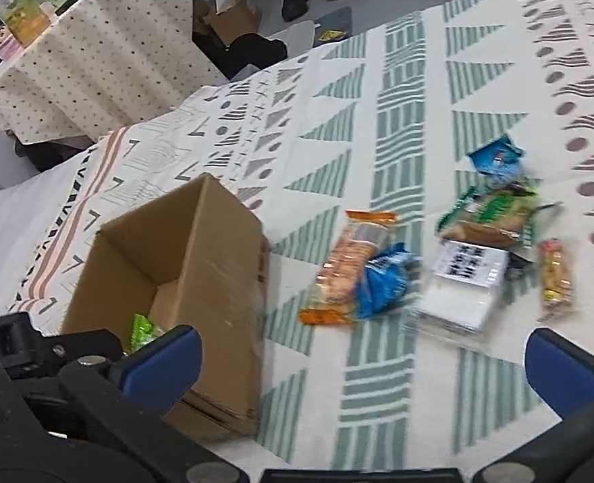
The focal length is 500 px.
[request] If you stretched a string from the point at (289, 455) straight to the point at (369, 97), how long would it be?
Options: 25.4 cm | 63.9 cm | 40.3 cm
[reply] 40.3 cm
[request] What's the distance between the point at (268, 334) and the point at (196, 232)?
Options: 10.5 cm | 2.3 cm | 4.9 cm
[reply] 10.5 cm
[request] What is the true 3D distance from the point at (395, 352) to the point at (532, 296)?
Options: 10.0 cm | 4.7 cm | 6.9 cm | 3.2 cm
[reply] 10.0 cm
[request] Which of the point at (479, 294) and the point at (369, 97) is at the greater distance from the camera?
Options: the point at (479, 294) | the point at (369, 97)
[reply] the point at (369, 97)
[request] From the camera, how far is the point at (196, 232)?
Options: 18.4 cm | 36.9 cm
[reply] 36.9 cm
